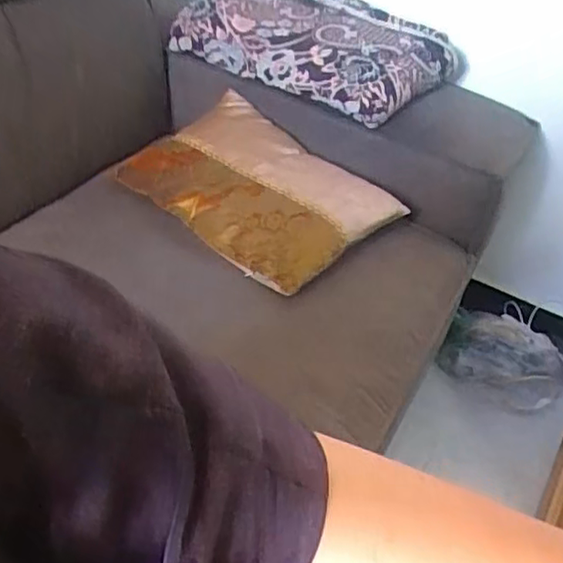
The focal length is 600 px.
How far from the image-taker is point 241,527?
0.191 metres

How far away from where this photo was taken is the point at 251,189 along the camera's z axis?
0.961 meters

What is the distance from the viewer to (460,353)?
1290 millimetres

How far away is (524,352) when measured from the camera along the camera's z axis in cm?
123.5

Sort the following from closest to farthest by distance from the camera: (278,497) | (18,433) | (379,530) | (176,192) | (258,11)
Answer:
(18,433) → (278,497) → (379,530) → (176,192) → (258,11)

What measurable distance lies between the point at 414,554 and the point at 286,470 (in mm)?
63

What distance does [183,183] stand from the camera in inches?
38.80

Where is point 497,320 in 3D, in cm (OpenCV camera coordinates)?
(45.3, 8.2, 126.1)

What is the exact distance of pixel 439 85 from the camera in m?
1.153

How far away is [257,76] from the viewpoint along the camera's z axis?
111.8 cm

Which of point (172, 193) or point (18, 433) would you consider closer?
point (18, 433)

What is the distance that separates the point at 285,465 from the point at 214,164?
33.10 inches

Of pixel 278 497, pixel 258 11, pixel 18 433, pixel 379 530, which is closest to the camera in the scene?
pixel 18 433

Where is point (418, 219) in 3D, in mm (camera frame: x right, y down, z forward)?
(240, -109, 1049)

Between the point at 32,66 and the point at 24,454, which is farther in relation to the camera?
the point at 32,66

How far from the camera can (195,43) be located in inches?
43.63

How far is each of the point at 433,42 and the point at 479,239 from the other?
404 millimetres

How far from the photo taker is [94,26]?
3.529ft

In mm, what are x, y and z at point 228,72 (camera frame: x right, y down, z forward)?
(-100, -394, 1132)

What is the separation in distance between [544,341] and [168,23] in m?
0.968

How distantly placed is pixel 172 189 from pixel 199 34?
305 mm

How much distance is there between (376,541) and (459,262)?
0.811 metres

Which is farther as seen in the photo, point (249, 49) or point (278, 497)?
point (249, 49)
